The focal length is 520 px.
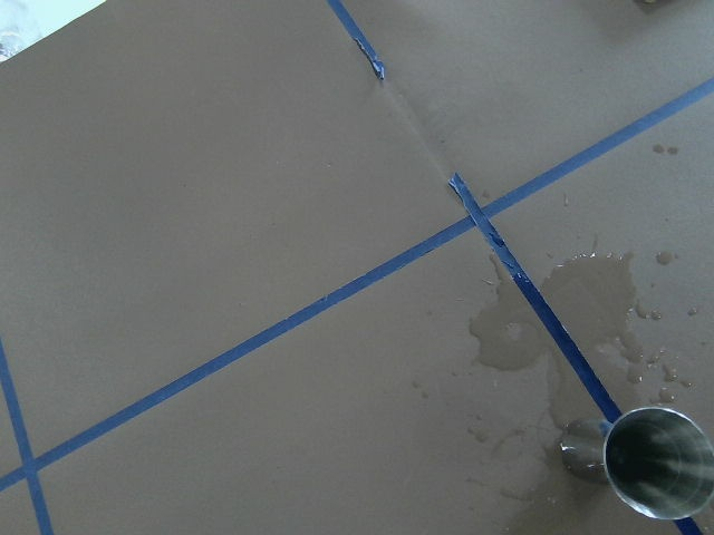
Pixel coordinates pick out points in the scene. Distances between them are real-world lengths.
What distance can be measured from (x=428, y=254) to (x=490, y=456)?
0.150 metres

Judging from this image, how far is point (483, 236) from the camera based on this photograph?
393mm

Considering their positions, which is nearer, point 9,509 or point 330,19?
point 9,509

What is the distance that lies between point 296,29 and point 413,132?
0.515ft

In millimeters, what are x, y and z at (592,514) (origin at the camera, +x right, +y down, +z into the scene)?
(150, 156, 330)

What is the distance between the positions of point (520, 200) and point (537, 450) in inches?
7.14

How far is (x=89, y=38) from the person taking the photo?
521mm

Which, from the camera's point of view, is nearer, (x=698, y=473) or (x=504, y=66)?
(x=698, y=473)

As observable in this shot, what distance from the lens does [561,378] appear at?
1.167ft

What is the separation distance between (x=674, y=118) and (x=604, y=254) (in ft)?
0.402

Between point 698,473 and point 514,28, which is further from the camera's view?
point 514,28

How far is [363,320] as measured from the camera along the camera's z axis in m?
0.392

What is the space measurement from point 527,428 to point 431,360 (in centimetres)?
7.8

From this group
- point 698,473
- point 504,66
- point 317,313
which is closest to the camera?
point 698,473

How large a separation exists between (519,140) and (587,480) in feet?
0.823

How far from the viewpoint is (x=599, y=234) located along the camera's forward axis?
378 mm

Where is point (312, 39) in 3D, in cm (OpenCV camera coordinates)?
(-4.1, -21.0, 47.1)

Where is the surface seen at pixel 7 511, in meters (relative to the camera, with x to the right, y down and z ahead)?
(-0.273, 0.188, 0.401)

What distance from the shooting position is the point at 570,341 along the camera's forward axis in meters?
0.361

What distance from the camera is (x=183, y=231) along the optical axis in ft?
1.446

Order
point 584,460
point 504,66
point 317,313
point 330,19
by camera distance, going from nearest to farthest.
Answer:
point 584,460
point 317,313
point 504,66
point 330,19

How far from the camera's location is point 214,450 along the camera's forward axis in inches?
15.17

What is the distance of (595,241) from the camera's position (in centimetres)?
37.7
